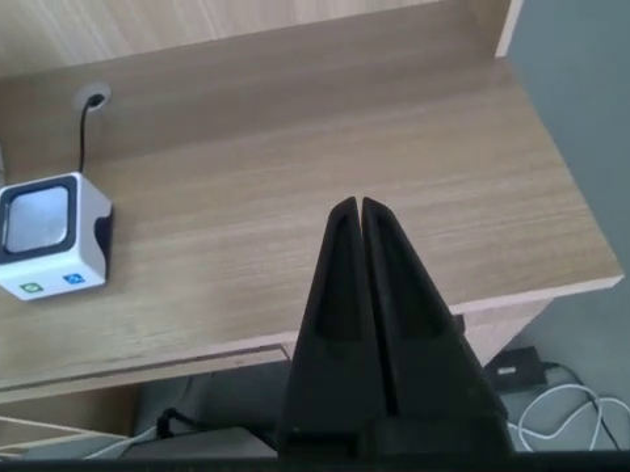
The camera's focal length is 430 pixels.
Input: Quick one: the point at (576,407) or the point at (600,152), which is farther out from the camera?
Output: the point at (600,152)
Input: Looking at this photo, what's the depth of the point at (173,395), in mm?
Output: 1019 mm
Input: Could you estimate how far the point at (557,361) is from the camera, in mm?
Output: 996 mm
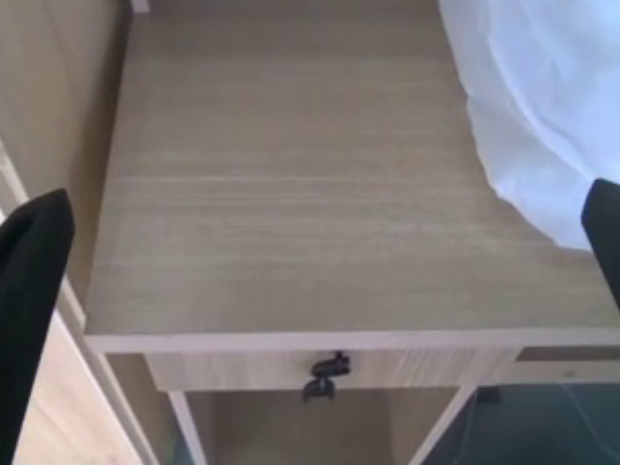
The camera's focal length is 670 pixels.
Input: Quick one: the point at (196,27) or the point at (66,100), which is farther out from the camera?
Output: the point at (196,27)
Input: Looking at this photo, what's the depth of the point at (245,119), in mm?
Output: 524 mm
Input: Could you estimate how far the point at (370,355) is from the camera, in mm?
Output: 462 mm
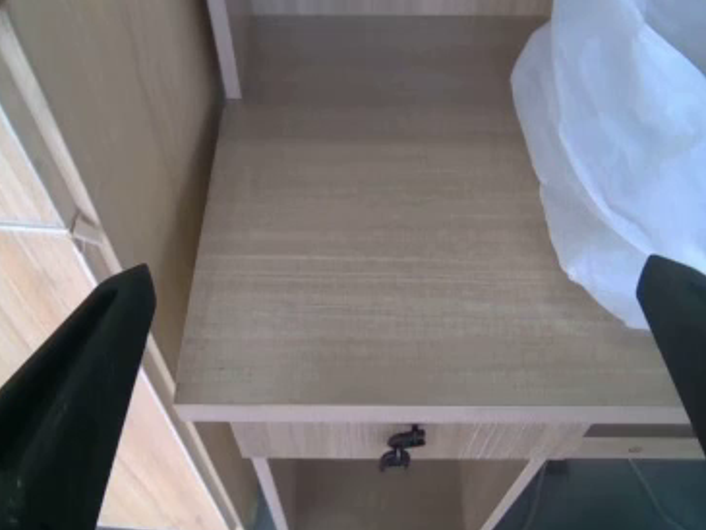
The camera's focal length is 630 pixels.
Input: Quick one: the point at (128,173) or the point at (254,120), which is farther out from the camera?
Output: the point at (254,120)
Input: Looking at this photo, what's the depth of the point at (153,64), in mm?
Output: 463 mm
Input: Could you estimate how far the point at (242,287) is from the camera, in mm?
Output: 478 mm
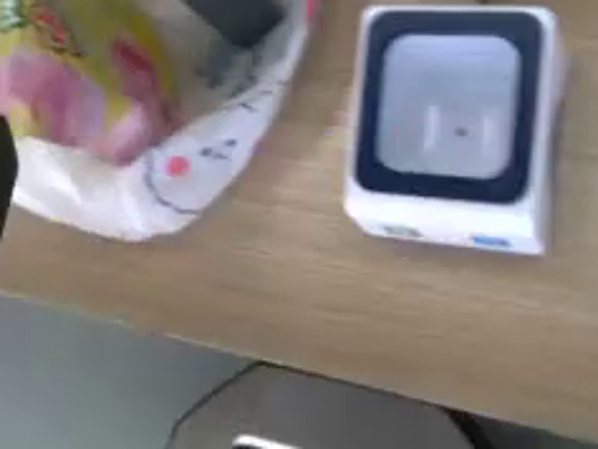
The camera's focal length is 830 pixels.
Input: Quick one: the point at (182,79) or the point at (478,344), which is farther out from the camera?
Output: the point at (182,79)
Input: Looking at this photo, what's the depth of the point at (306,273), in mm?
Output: 435 mm
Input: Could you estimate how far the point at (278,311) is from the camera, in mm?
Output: 437 mm
